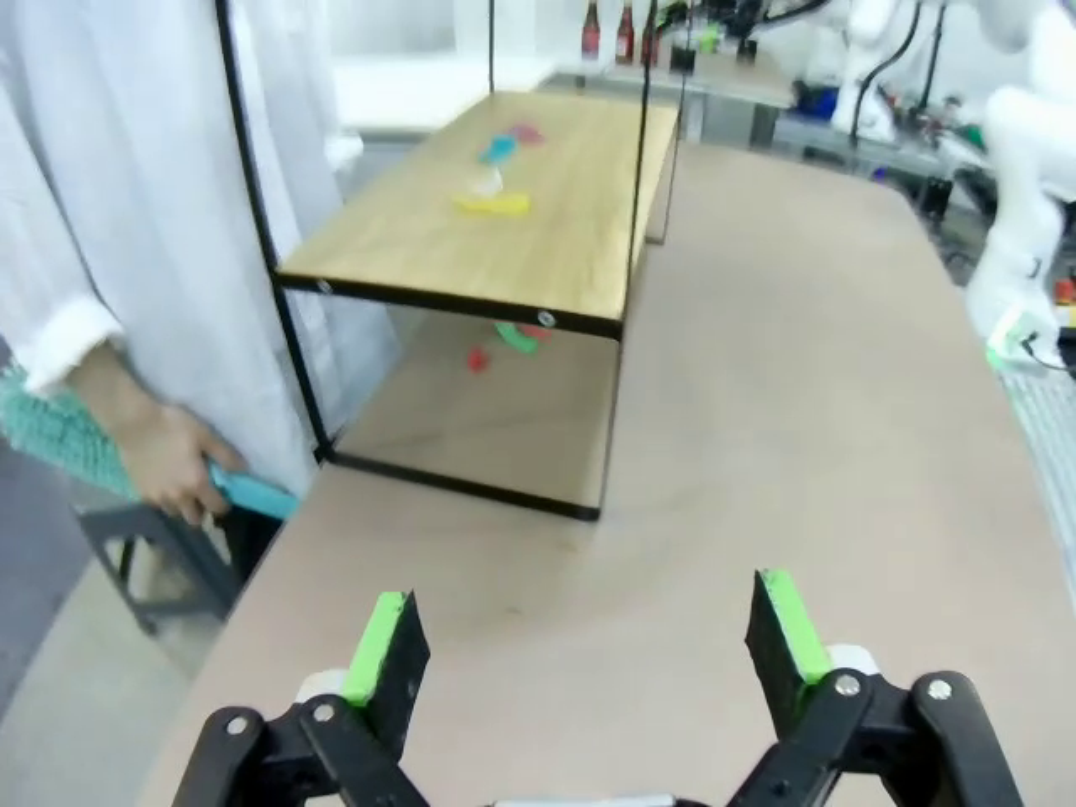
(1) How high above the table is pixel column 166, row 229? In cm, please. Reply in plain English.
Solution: Its height is 14.3 cm.
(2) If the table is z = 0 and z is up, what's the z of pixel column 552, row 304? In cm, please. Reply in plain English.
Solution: It's 16.1 cm up.
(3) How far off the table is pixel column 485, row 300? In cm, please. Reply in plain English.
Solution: It's 16.0 cm up.
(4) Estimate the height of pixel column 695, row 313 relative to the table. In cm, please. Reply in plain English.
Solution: Its height is 0.0 cm.
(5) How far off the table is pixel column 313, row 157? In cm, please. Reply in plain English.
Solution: It's 13.5 cm up.
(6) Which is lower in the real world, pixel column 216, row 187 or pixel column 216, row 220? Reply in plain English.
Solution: Pixel column 216, row 220 is lower.
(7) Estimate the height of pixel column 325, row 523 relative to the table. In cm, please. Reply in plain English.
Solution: It's 0.0 cm up.
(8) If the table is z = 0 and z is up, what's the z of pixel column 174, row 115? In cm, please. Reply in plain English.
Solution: Its height is 22.9 cm.
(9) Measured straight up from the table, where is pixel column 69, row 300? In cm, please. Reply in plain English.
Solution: Its height is 12.3 cm.
